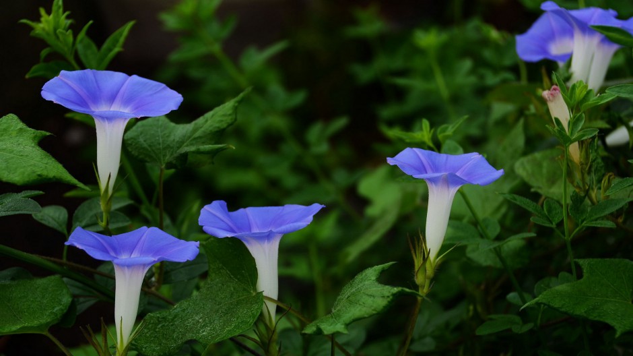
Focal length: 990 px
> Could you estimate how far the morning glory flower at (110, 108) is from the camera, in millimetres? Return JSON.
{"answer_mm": 402}
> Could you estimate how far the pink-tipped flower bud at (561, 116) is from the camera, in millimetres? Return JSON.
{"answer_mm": 430}
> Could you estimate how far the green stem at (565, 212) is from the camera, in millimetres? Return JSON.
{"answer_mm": 399}
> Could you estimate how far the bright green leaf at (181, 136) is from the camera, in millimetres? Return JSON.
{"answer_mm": 433}
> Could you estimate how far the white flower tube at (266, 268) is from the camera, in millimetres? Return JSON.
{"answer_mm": 397}
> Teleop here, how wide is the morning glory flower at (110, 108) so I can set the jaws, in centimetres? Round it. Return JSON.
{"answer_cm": 5}
